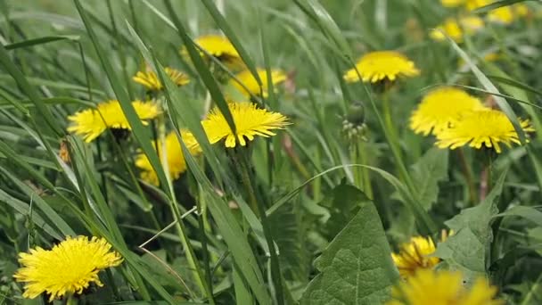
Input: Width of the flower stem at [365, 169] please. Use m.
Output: 0.004 metres
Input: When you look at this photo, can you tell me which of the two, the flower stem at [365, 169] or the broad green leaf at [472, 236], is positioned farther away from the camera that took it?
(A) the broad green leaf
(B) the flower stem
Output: B
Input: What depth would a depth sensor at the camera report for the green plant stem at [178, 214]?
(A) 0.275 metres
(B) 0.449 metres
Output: B
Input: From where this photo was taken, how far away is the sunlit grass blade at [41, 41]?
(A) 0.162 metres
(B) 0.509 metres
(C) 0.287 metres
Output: B
